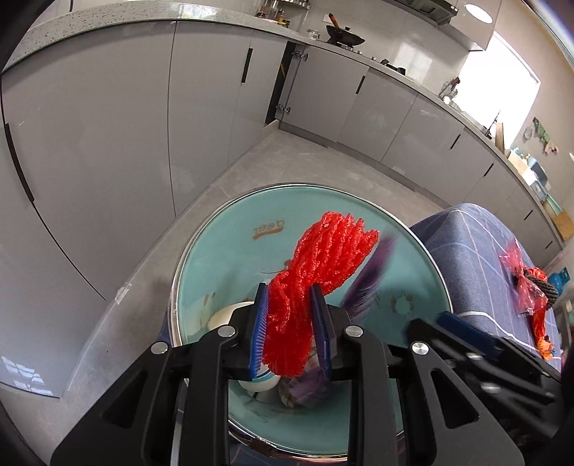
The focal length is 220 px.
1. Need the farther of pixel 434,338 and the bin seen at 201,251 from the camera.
bin seen at 201,251
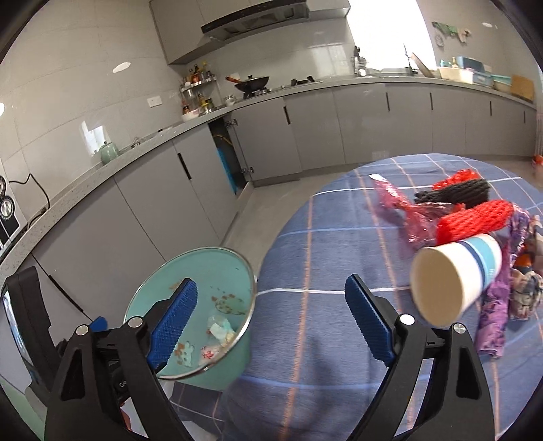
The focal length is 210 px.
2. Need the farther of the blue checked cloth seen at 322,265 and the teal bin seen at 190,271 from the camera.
teal bin
